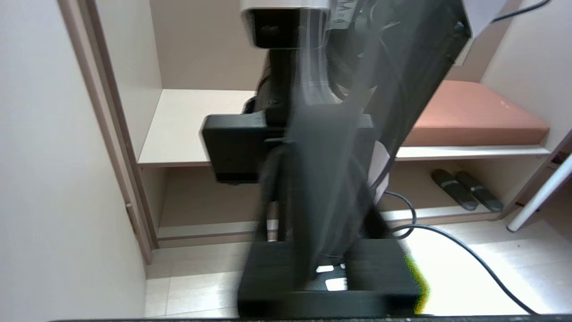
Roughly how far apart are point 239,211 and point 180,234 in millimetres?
238

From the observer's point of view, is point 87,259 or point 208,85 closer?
point 87,259

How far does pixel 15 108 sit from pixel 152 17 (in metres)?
0.777

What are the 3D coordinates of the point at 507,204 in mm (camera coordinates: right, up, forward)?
(999, -178, 1298)

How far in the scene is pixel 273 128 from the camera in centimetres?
19.1

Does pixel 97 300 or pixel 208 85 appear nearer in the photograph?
pixel 97 300

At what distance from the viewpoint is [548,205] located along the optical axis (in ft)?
5.163

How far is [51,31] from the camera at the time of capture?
1.546 feet

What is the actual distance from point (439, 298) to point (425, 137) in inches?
22.24

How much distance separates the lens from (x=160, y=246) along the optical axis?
1.041 meters

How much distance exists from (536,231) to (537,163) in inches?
17.56

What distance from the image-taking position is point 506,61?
4.074 ft

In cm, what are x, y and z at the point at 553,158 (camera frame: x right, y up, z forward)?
(106.5, 2.5, 114.7)

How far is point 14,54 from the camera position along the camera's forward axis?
38.1cm

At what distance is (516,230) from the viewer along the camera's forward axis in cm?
136.4

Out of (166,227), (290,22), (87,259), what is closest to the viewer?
(290,22)

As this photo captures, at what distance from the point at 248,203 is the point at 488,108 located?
1.044m

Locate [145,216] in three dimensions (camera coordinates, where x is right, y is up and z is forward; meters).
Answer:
(-0.460, -0.167, 0.934)

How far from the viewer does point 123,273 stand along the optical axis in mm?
740

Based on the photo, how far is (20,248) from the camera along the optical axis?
371mm

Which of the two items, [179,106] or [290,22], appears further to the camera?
[179,106]

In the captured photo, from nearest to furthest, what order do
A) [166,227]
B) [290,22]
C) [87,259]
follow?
[290,22] → [87,259] → [166,227]

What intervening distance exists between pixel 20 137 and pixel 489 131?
128.8 centimetres
